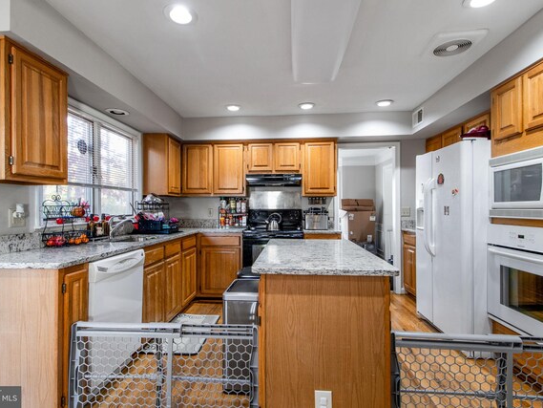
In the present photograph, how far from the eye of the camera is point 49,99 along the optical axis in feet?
5.73

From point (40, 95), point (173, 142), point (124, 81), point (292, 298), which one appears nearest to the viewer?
point (292, 298)

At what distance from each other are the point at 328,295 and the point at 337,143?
3.08 meters

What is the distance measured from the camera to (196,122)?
12.9ft

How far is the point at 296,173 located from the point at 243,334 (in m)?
2.84

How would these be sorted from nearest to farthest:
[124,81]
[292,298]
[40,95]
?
[292,298]
[40,95]
[124,81]

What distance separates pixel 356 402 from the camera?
1.25m

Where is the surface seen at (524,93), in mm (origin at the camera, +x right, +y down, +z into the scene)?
(1714, -753, 2028)

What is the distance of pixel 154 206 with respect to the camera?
3.70 metres

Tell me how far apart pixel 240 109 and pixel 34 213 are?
7.93ft

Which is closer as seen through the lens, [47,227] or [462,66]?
[47,227]

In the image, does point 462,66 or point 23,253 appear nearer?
point 23,253

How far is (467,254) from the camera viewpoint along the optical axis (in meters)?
2.35

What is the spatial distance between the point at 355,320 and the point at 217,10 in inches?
75.3

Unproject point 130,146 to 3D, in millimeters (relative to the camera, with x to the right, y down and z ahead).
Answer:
(-1677, -680, 3352)

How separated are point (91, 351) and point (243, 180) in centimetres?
268

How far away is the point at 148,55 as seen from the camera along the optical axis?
7.48 ft

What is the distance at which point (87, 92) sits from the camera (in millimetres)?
2217

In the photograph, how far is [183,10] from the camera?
1755mm

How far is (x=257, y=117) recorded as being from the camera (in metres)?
3.88

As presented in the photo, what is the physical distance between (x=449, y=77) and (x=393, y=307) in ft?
8.28

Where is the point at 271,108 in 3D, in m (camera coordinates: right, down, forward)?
(-0.01, -1.18, 3.57)

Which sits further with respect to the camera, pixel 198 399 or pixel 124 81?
pixel 124 81
